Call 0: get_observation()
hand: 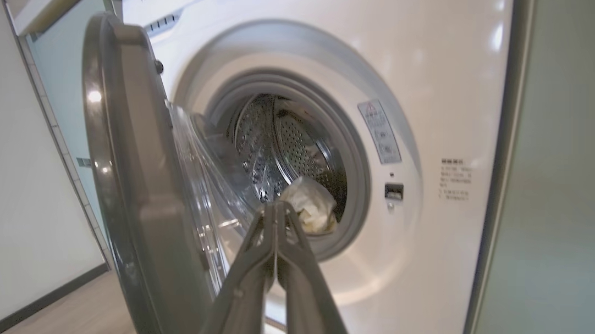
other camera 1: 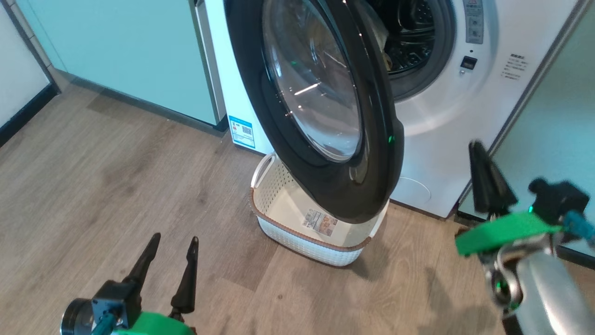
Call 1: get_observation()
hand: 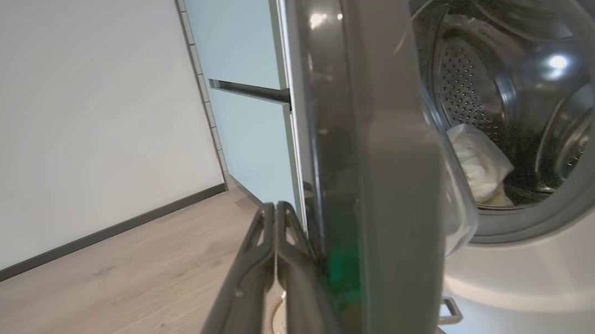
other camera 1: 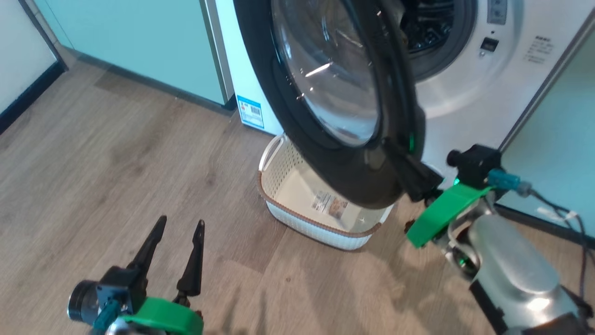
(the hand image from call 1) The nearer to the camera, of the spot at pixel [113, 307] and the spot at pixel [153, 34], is the spot at pixel [113, 307].
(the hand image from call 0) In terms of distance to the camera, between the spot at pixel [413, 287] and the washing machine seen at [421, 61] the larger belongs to the spot at pixel [413, 287].
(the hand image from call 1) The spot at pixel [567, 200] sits 0.242 metres from the camera.
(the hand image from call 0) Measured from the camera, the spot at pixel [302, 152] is 0.778 metres away.
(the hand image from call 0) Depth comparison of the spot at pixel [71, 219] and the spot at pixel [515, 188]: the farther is the spot at pixel [71, 219].
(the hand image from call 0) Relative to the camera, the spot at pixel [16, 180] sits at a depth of 0.803 metres.
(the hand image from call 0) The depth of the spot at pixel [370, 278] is 0.409 metres.
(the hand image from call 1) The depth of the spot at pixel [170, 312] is 0.648 metres.
